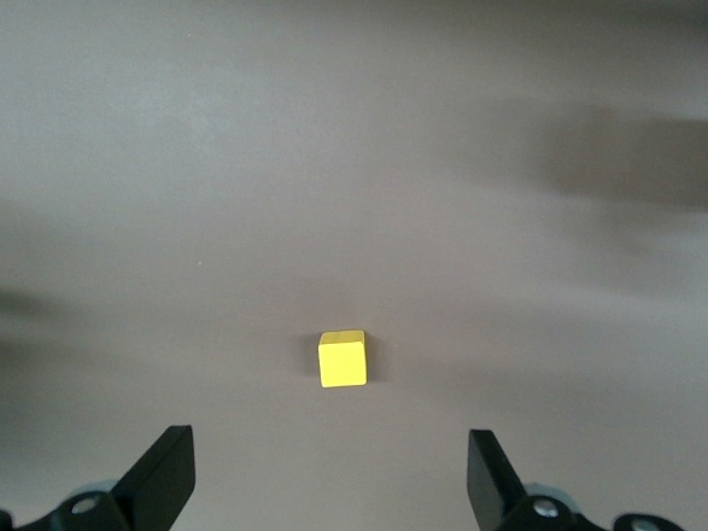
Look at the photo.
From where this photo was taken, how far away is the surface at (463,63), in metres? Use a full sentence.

The z-distance from the camera to the surface at (463,63) is 0.499 m.

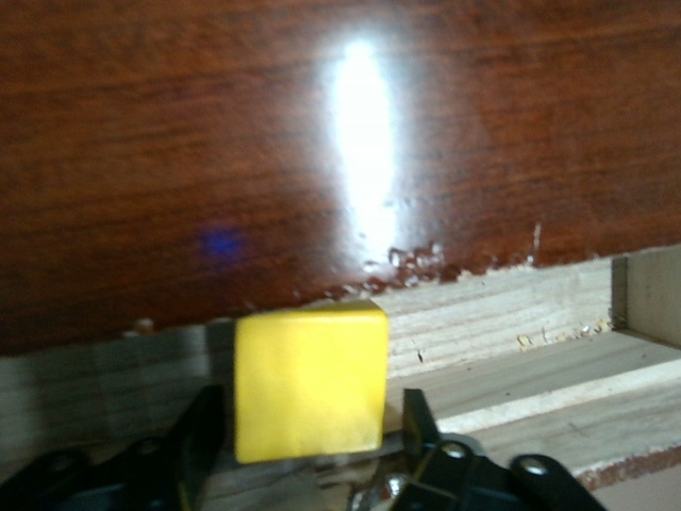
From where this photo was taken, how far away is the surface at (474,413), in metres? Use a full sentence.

The z-distance from the camera to the surface at (474,413) is 0.159 m.

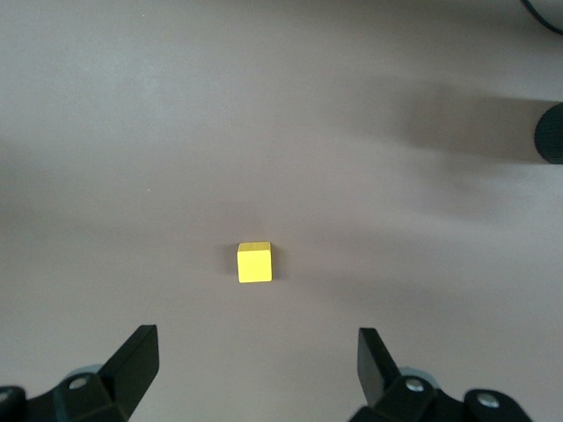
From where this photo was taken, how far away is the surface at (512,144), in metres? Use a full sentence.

The z-distance from the camera to the surface at (512,144) is 0.524 m.

